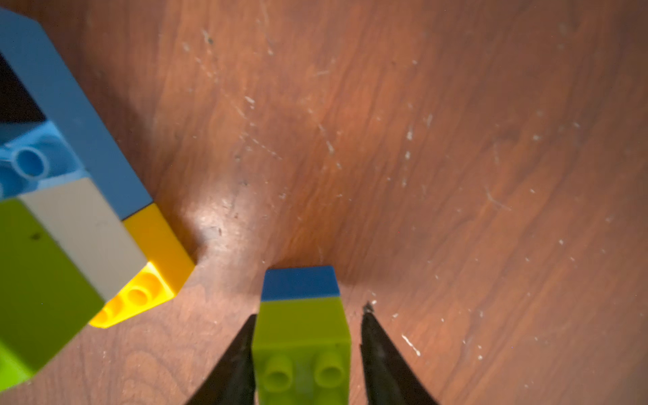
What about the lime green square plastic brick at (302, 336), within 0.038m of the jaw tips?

Yes.

